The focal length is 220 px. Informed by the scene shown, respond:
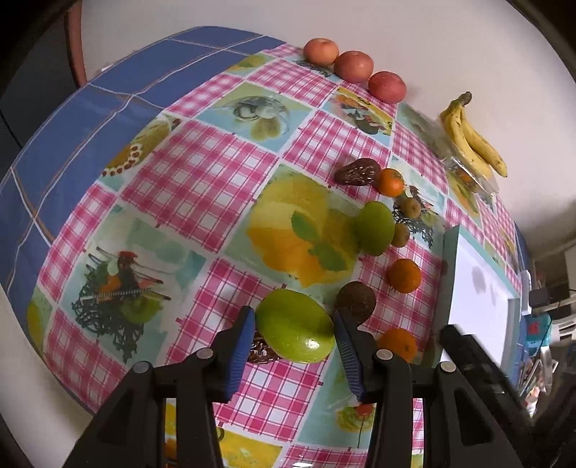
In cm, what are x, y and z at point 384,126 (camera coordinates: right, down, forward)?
(15.5, -21.2, 30.1)

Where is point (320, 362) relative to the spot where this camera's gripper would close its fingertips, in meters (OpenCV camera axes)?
(0.025, 0.059, 0.041)

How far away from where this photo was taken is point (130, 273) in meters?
0.149

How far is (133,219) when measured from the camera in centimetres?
16.2

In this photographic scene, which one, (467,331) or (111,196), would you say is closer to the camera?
(111,196)

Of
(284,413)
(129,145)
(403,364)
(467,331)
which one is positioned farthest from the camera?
(467,331)

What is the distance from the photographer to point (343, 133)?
0.266 metres

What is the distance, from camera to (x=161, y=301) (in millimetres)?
152

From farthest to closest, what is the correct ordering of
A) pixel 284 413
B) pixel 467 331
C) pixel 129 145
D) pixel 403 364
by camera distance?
pixel 467 331
pixel 129 145
pixel 284 413
pixel 403 364

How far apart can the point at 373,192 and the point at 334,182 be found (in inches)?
2.14

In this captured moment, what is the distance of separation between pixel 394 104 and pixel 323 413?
530 millimetres

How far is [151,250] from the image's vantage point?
6.32 inches

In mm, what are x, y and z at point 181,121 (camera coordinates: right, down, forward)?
(-131, -158, 205)

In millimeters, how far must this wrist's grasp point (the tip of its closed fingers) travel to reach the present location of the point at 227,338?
53

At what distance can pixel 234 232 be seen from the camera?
186 mm

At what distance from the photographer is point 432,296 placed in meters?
0.230

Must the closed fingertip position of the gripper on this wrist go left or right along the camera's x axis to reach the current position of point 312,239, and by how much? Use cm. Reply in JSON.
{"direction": "right", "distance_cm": 2.0}

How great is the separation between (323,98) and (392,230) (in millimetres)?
238

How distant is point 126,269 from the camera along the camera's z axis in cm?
14.9

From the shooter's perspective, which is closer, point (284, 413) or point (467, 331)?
point (284, 413)

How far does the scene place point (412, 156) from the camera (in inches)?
11.60

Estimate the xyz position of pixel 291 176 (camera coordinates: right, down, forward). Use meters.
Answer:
(0.000, -0.079, 0.219)

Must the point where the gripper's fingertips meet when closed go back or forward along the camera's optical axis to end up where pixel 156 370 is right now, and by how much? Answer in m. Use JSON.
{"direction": "back", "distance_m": 0.067}

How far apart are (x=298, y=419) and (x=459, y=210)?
384mm

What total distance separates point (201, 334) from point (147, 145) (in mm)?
205

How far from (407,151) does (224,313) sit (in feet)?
1.133

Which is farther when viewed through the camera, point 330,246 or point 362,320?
point 330,246
